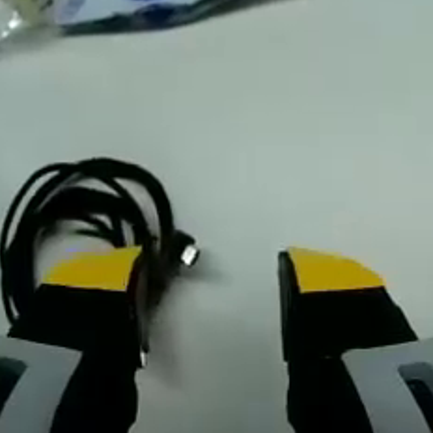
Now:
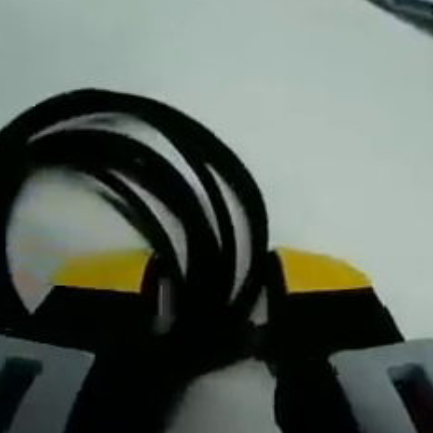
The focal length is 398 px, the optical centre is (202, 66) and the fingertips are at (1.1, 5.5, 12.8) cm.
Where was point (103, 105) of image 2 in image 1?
[68, 173]
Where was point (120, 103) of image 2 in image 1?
[77, 169]
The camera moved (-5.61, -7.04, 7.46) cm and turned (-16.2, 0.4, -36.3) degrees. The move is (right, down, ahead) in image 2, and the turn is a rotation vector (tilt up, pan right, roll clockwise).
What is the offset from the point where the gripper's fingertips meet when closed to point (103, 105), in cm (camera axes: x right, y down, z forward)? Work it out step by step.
In image 1: (68, 173)
Lens distortion: significant, but it mostly cancels in the depth
Corrected for the turn = (68, 173) rotated by (16.2, -0.4, 36.3) degrees = (63, -34)
Parallax in y = -34 - 105 = -139 px
Pixels from centre = -34 - 66 = -100 px
Depth = (focal length * move down - pixels from centre * move ahead) / parallax = (398 * (-7.04) - (-100) * 7.46) / (-139) = (-2801.92 - (-746)) / (-139) = -2055.92 / (-139) = 14.8 cm
Right of the camera = (x - centre x) * depth / focal length = (103 - 202) * 14.8 / 398 = -3.7 cm
Down from the camera = (y - centre y) * depth / focal length = (105 - 66) * 14.8 / 398 = 1.5 cm
Offset = (right, down, depth) - fingertips = (-3.7, 1.5, 14.8) - (1.1, 5.5, 12.8) = (-4.8, -4.0, 2.0) cm
Is that point where the fingertips would close? no
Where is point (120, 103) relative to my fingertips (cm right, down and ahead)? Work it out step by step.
In image 1: (77, 169)
Lens distortion: significant, but it mostly cancels in the depth
Corrected for the turn = (77, 169) rotated by (16.2, -0.4, 36.3) degrees = (72, -32)
Parallax in y = -32 - 103 = -135 px
Pixels from centre = -32 - 66 = -98 px
Depth = (focal length * move down - pixels from centre * move ahead) / parallax = (398 * (-7.04) - (-98) * 7.46) / (-135) = (-2801.92 - (-731.08)) / (-135) = -2070.84 / (-135) = 15.3 cm
Right of the camera = (x - centre x) * depth / focal length = (120 - 202) * 15.3 / 398 = -3.2 cm
Down from the camera = (y - centre y) * depth / focal length = (103 - 66) * 15.3 / 398 = 1.4 cm
Offset = (right, down, depth) - fingertips = (-3.2, 1.4, 15.3) - (1.1, 5.5, 12.8) = (-4.3, -4.1, 2.5) cm
Is that point where the fingertips would close? no
